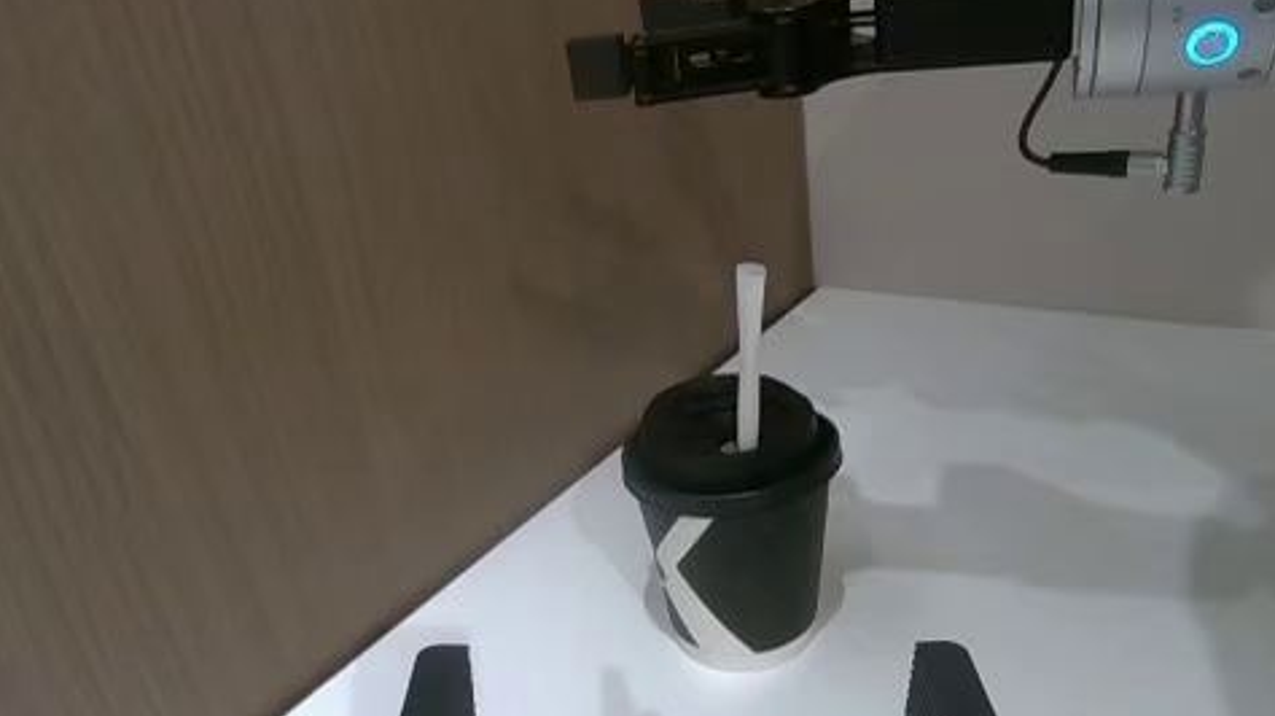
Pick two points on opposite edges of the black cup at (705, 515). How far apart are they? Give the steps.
Real span ≈ 7.7 cm
Endpoints: (641, 506), (824, 534)
Apparent span = √((824 - 641)² + (534 - 506)²) = 185 px
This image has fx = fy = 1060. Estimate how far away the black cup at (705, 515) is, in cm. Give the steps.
Depth = focal length × real span / apparent span = 1060 × 7.7 / 185 = 44.1 cm
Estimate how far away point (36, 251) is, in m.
0.349
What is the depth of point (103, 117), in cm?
35.9
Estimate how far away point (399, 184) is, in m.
0.478
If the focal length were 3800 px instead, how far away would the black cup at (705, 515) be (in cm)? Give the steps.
Depth = focal length × real span / apparent span = 3800 × 7.7 / 185 = 158.2 cm
